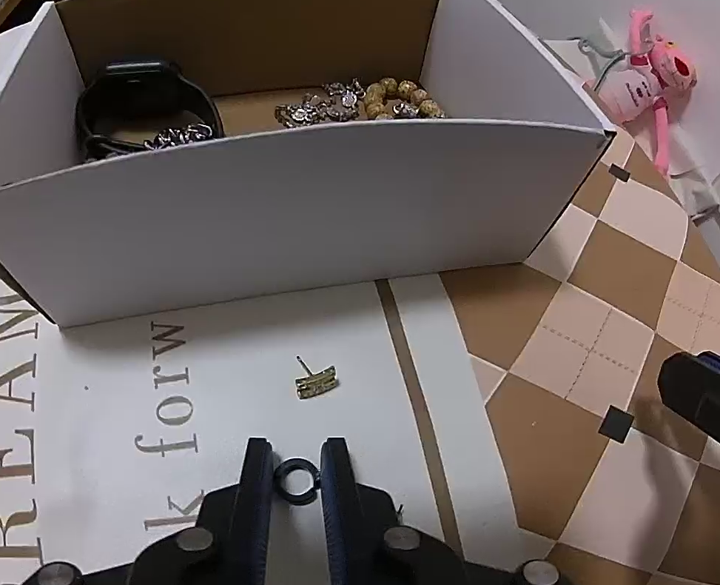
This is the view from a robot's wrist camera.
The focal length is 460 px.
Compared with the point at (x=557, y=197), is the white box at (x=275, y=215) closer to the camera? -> Yes.
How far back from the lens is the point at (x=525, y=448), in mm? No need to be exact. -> Approximately 135 millimeters.
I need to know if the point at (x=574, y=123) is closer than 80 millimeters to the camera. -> No.
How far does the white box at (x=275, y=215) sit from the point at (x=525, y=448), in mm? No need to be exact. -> Approximately 105 millimeters.
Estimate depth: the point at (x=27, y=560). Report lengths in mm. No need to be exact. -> Approximately 91 millimeters.
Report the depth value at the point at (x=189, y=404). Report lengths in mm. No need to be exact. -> Approximately 126 millimeters.
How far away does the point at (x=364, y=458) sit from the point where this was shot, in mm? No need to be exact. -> Approximately 127 millimeters.
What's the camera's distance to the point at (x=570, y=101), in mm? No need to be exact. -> Approximately 125 millimeters.
